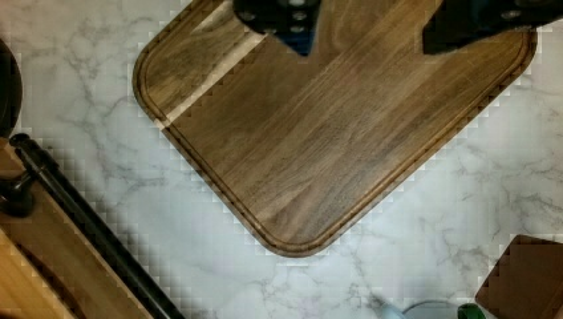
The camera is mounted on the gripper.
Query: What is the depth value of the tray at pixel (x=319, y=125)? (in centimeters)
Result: 45.7 cm
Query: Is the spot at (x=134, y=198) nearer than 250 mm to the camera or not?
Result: no
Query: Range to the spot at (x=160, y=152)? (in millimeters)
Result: 484 mm
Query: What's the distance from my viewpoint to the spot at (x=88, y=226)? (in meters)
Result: 0.392 m
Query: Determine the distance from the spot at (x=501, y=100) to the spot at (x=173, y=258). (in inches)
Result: 16.2 in
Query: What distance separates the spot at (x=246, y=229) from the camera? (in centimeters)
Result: 46.9 cm
